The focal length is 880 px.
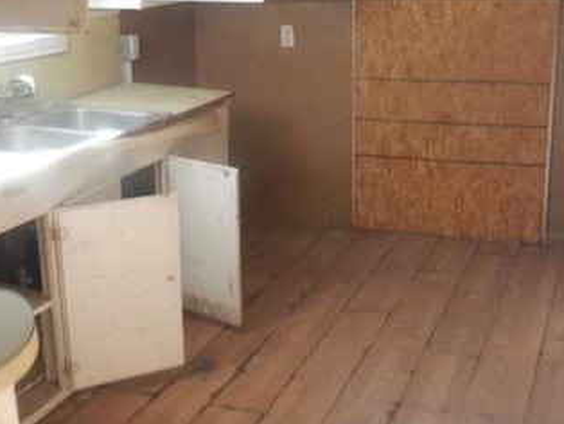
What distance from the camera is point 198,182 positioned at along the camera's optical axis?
11.4 feet

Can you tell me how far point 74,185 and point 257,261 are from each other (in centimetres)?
168

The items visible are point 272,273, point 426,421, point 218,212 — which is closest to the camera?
point 426,421

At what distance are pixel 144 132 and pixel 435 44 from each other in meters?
1.87

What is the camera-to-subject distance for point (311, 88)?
4840 millimetres

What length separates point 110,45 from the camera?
4.12 m

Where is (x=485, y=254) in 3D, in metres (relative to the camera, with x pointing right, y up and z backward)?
(1.04, -0.22, -4.51)

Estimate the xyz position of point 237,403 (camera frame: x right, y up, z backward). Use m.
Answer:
(-0.15, -0.65, -3.01)

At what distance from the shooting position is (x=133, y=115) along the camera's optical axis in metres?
3.50

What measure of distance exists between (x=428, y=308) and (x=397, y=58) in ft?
4.78

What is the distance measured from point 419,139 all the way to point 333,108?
50 centimetres

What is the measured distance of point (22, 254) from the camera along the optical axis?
10.2 ft

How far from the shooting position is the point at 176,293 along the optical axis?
315cm

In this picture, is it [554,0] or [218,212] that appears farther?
[554,0]

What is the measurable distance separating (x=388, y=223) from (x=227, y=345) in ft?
5.62

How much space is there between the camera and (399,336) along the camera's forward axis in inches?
139

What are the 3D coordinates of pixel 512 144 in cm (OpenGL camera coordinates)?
(119, 35, -455)

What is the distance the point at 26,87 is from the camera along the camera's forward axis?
3391 millimetres

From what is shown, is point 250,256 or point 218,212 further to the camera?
point 250,256

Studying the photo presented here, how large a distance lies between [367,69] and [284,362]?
77.4 inches

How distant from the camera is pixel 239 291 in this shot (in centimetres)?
360

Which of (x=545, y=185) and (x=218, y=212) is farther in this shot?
(x=545, y=185)

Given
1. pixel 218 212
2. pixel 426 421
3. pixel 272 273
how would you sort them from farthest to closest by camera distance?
pixel 272 273 → pixel 218 212 → pixel 426 421
